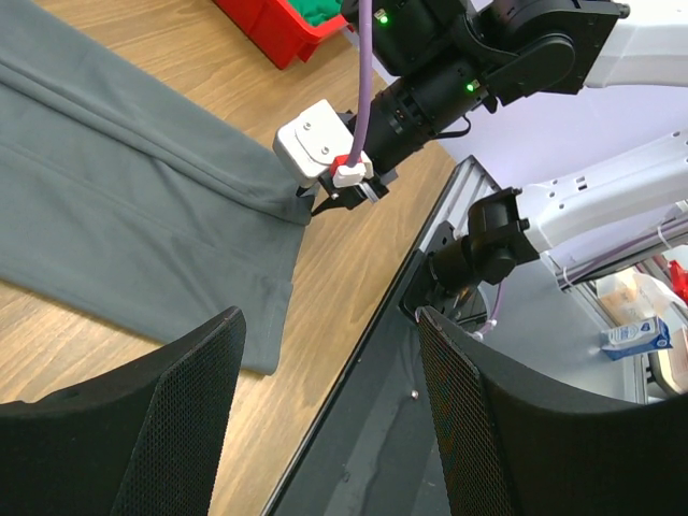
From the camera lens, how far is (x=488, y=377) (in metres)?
0.083

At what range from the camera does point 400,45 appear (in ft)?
0.962

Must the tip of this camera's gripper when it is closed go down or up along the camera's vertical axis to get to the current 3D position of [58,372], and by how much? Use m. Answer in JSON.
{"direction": "down", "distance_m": 0.055}

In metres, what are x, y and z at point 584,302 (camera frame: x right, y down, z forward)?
(0.473, 0.079, 0.833)

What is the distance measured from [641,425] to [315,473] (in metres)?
0.361

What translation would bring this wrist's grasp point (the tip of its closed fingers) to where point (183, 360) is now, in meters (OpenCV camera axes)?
(-0.031, 0.003, -0.054)

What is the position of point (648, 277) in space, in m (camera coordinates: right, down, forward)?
(0.639, 0.031, 0.880)

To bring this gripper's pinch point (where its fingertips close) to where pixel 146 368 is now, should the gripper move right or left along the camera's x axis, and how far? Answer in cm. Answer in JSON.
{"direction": "left", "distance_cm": 3.7}

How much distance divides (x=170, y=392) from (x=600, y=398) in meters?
0.082

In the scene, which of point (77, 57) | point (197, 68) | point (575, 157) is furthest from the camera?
point (575, 157)

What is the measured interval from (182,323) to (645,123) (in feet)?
2.359

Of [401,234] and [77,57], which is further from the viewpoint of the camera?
[401,234]

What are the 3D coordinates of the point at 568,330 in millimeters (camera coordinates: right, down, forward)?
(395, 120, 746)

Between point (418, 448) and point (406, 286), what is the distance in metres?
0.189

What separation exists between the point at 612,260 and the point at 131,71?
764 millimetres

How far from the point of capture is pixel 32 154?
323mm

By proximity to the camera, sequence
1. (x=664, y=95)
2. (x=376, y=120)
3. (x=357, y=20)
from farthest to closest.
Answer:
1. (x=664, y=95)
2. (x=376, y=120)
3. (x=357, y=20)

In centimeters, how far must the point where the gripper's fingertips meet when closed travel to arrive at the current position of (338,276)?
32.0

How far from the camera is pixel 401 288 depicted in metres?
0.523

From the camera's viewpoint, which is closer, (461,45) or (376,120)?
(461,45)

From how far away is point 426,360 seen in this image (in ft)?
0.450

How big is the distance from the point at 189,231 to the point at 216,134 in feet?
0.408

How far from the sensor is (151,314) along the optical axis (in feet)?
1.082

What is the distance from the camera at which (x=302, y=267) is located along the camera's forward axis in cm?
44.3

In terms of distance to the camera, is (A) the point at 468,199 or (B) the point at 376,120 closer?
(B) the point at 376,120

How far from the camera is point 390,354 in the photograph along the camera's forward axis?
18.44 inches

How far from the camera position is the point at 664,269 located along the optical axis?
117.5 cm
